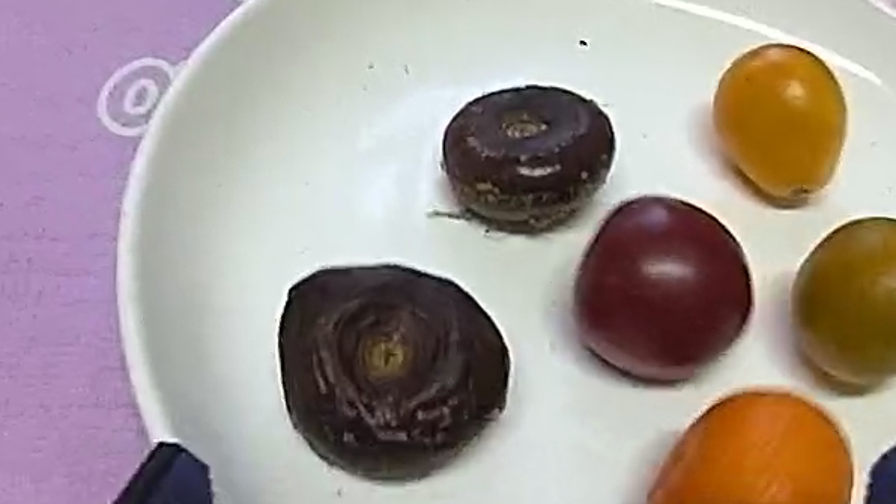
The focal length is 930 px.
To make the green-orange tomato near [875, 300] bump the dark red tomato near [665, 289] by a sideways shove, should the shove go leftward or rightward, as the camera sees it?
Options: leftward | rightward
=> leftward
If a lamp at the camera lit two equally pale objects, which would get less light, the yellow tomato near [780, 119] or the blurred orange fruit near [747, 503]?
Options: the yellow tomato | the blurred orange fruit
=> the yellow tomato
In pixel coordinates, is x of the green-orange tomato near [875, 300] minus x of the dark red tomato near [665, 289] negative or positive?
Options: positive | negative
=> positive
